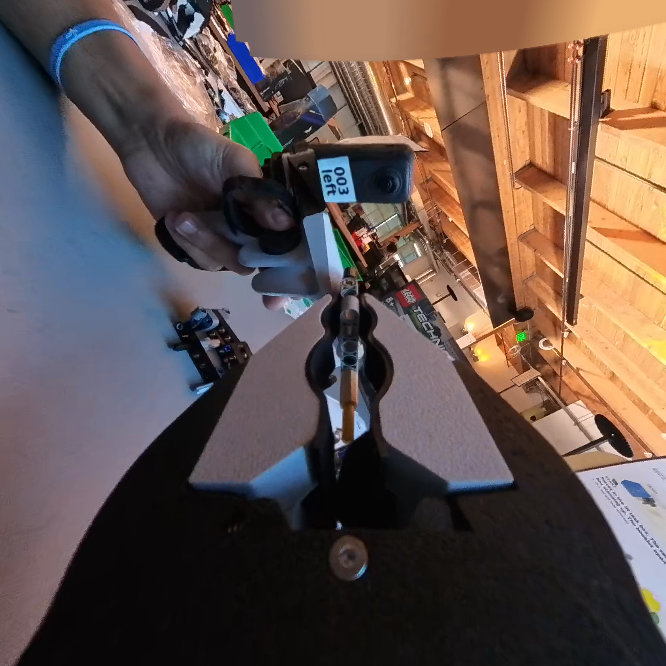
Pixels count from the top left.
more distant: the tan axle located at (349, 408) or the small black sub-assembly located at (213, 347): small black sub-assembly
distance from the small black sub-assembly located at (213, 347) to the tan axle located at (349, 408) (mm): 165
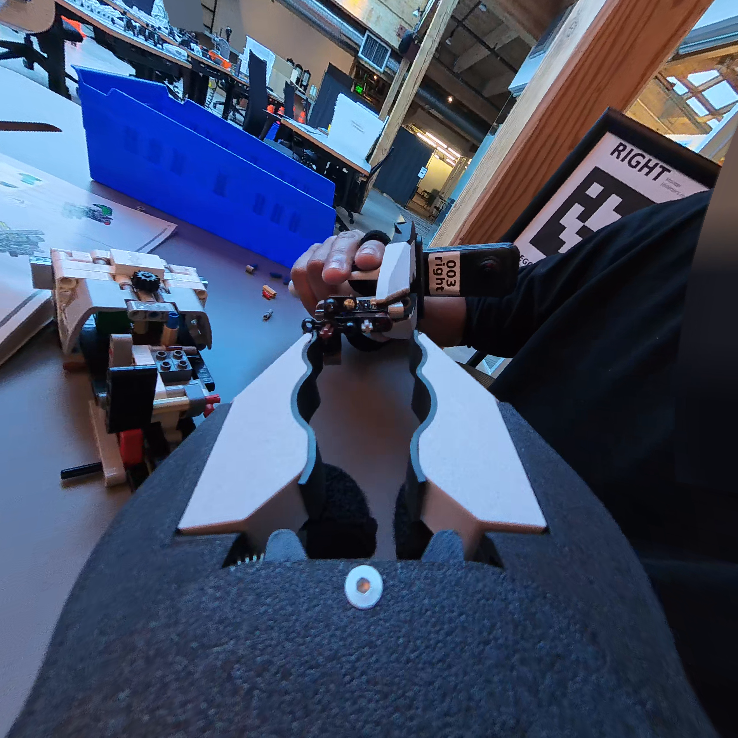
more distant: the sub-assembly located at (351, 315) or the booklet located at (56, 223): booklet
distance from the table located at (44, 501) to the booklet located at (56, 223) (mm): 267
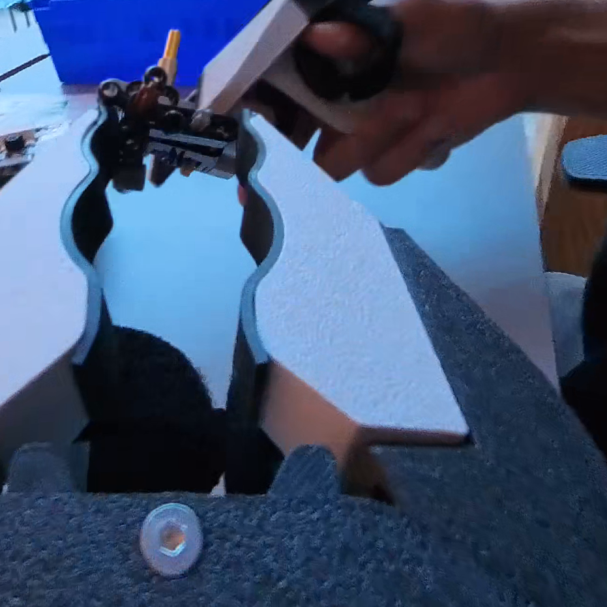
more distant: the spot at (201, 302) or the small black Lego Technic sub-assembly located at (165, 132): spot at (201, 302)
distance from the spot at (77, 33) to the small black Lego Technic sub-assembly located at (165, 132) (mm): 488
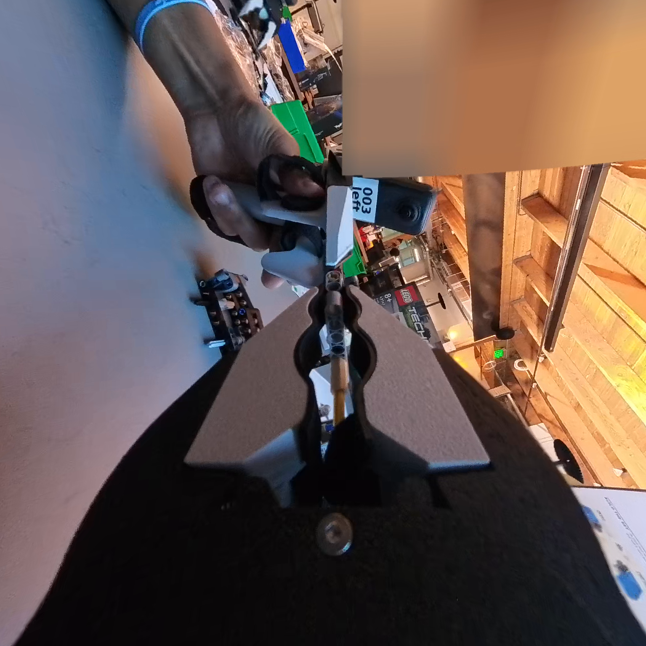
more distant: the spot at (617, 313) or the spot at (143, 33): spot at (617, 313)
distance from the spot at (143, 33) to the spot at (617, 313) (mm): 5204
